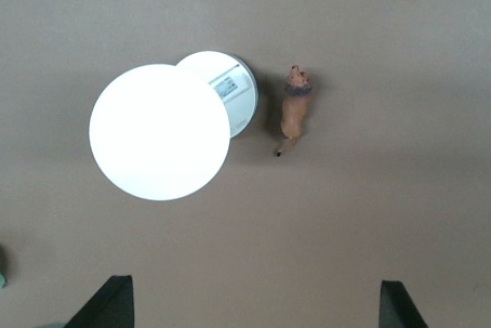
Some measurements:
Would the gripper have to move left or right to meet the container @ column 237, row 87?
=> left
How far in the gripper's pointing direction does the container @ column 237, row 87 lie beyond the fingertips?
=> ~0.389 metres
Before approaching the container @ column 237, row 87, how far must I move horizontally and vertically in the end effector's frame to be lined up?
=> 0.050 metres to the left and 0.104 metres up
